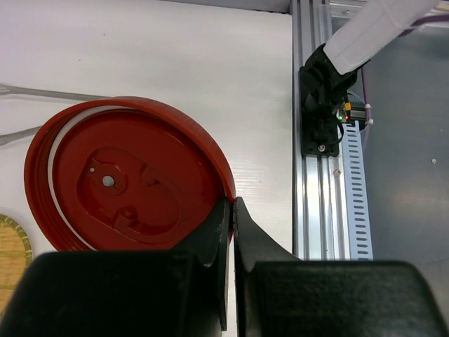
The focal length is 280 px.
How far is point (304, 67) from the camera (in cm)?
44.7
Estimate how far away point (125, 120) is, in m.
0.14
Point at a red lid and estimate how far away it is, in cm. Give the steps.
Location: (125, 173)
Opposite edges: (24, 174), (230, 171)
Size in the image = √((230 - 24)² + (174 - 171)²) = 206 px
True size ≈ 11.1 cm
Depth = focal length · true size / size in the image = 280 · 11.1 / 206 = 15.1 cm
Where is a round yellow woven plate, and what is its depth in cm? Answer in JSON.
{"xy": [16, 254], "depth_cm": 41.2}
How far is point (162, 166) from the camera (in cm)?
14.5
